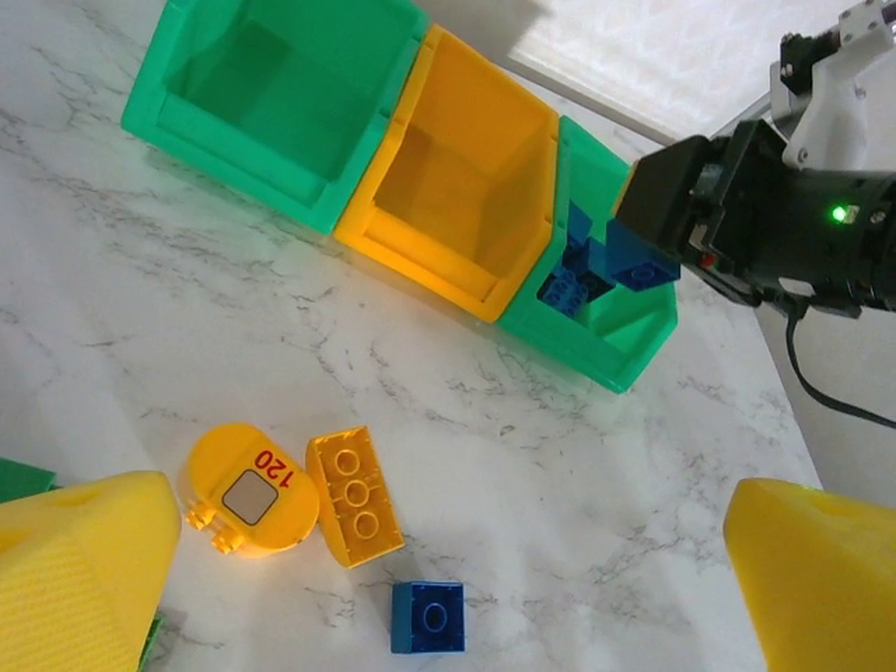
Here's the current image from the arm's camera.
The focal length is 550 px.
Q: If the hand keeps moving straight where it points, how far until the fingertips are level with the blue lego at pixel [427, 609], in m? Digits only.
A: 0.098
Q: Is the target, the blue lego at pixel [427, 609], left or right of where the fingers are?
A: left
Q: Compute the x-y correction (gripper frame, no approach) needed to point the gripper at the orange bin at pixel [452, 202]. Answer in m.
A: left: 0.002, down: 0.050
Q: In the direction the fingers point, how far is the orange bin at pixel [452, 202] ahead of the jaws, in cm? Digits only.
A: 35.9
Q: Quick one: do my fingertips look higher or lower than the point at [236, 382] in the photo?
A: lower
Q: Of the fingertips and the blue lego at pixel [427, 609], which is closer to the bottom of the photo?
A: the blue lego at pixel [427, 609]
